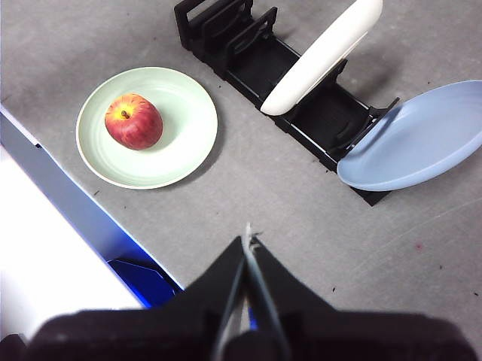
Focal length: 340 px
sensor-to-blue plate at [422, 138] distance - 43.1 centimeters
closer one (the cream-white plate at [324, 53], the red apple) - the cream-white plate
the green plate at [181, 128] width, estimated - 20.0 centimeters
